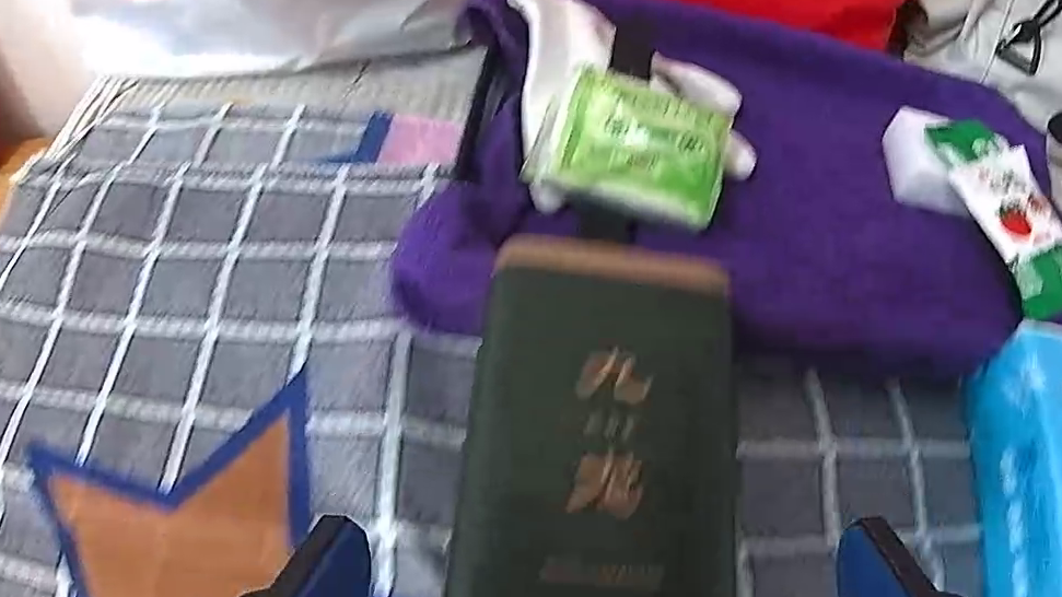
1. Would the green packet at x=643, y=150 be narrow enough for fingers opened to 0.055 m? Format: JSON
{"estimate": false}
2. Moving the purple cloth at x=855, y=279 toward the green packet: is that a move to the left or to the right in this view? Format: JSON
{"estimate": "left"}
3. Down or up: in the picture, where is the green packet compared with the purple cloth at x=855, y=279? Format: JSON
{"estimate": "up"}
